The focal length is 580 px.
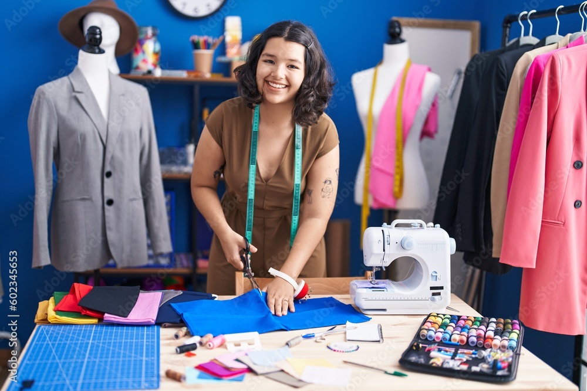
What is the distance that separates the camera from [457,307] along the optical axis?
196cm

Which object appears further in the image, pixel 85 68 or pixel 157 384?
pixel 85 68

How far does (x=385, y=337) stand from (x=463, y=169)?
139cm

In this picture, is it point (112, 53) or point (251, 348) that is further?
point (112, 53)

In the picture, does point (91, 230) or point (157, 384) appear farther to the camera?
point (91, 230)

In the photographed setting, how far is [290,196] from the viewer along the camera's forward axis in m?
2.25

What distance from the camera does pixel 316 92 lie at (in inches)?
81.2

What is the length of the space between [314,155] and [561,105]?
93 cm

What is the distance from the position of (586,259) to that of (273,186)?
120cm

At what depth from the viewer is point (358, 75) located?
3.43m

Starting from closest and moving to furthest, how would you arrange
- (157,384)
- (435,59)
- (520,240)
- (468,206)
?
(157,384)
(520,240)
(468,206)
(435,59)

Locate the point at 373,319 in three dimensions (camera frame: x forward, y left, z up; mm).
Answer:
(1810, -250, -386)

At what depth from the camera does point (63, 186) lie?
9.46 ft

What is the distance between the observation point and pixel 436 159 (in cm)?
392

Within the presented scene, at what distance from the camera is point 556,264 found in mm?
2145

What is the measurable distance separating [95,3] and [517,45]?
2199mm

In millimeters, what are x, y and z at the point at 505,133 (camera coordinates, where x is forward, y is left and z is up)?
(2459, -899, 264)

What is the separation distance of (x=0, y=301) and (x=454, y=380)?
10.6ft

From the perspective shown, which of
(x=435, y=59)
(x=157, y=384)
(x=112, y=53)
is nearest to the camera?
(x=157, y=384)

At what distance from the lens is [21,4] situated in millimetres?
3545

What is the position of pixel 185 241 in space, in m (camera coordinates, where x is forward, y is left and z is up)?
(3.91, 0.73, -0.31)

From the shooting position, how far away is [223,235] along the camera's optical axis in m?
2.06

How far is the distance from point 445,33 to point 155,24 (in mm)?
1927
